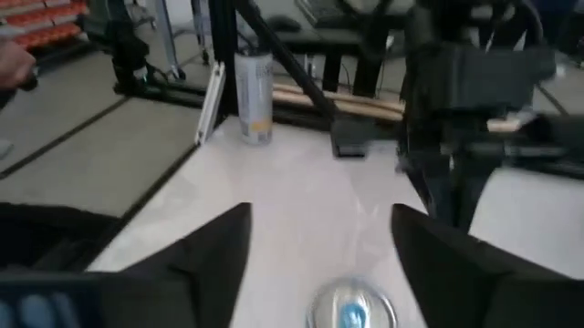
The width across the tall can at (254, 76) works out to 5.7 centimetres.
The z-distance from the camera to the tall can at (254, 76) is 45.7 centimetres.
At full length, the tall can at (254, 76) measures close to 15.5 centimetres.
